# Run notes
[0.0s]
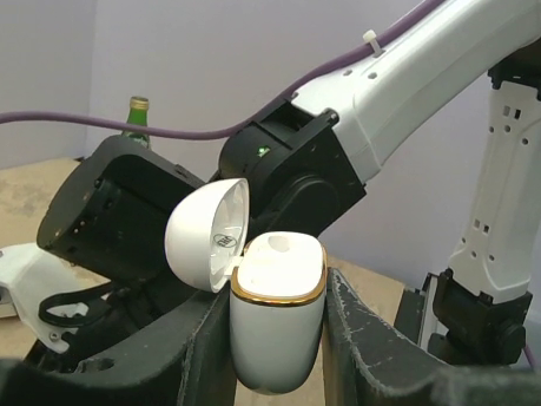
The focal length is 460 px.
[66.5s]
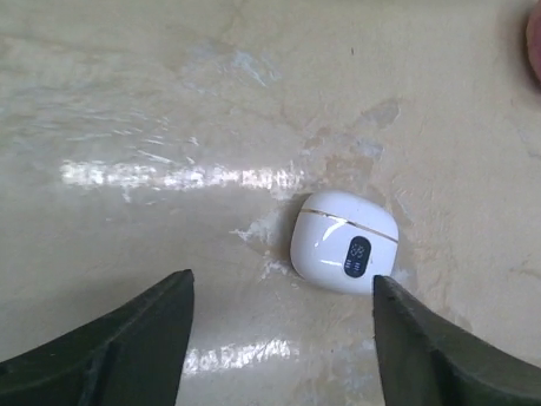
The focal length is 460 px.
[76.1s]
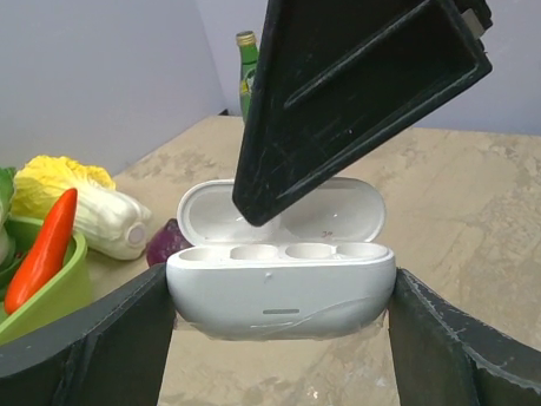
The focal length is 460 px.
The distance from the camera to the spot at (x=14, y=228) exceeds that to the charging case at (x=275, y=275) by 43.3 cm.
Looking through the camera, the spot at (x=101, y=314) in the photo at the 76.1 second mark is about 10.5 cm away.
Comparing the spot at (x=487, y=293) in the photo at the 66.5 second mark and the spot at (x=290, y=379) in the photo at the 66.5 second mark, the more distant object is the spot at (x=487, y=293) in the photo at the 66.5 second mark.
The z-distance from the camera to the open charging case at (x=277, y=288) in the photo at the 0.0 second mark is 10.6 cm.
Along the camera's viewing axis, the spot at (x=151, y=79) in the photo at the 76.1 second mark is 84.0 cm out.
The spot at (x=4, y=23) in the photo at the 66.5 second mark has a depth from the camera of 17.2 cm.
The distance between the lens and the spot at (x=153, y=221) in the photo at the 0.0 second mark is 23.8 cm.
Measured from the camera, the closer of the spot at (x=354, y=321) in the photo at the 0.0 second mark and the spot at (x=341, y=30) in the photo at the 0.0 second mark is the spot at (x=354, y=321) in the photo at the 0.0 second mark.
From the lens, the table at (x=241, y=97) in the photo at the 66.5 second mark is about 20.9 cm away.
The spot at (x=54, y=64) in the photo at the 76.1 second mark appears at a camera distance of 70.0 cm.
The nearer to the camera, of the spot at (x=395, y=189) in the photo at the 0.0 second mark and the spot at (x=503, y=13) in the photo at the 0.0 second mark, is the spot at (x=503, y=13) in the photo at the 0.0 second mark.
